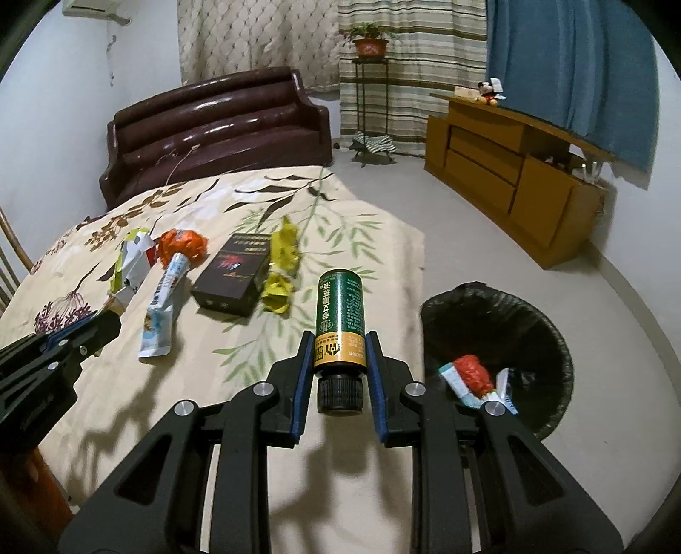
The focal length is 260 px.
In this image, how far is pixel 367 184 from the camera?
1804 millimetres

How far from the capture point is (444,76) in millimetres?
1623

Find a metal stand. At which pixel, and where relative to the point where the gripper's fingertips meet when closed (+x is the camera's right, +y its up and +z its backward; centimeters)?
(387, 92), offset (40.1, 160.6, -171.1)

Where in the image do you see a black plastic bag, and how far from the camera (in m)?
[532,324], 0.304 m

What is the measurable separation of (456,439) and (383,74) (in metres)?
2.436

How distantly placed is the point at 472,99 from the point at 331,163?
1318mm

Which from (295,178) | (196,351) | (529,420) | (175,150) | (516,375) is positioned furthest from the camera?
(175,150)

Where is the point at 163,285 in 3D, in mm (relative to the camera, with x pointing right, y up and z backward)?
(-154, -9, -191)

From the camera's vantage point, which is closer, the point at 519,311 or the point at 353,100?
the point at 519,311

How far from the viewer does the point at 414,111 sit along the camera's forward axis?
1945 millimetres

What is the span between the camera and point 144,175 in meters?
1.486

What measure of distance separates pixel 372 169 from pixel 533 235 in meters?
1.374

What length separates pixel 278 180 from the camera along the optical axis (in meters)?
0.440

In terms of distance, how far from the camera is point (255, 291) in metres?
0.209

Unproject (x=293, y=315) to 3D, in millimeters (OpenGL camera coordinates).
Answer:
(-37, -31, -199)

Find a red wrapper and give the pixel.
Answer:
(470, 373)

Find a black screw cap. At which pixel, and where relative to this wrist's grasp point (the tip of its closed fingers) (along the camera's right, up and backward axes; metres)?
(340, 394), offset (-0.001, -0.011, 0.032)

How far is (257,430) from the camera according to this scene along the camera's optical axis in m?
0.061

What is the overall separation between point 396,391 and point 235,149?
2017 mm

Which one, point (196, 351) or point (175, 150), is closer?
point (196, 351)

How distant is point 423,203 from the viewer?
1.565 m
